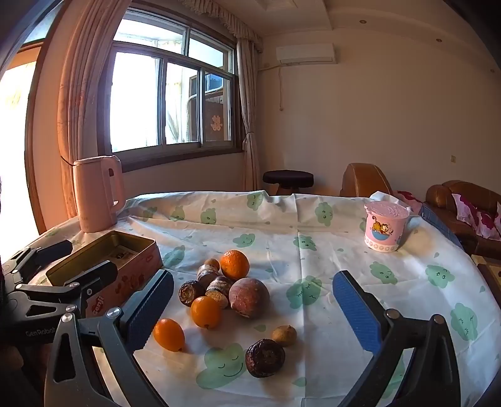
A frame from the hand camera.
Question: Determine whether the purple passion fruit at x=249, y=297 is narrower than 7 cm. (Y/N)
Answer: Y.

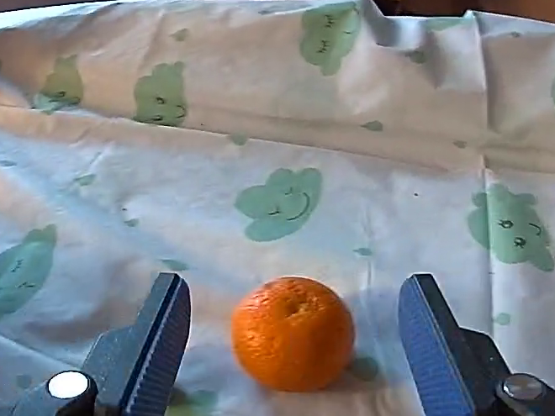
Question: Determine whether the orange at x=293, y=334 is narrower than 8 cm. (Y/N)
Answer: Y.

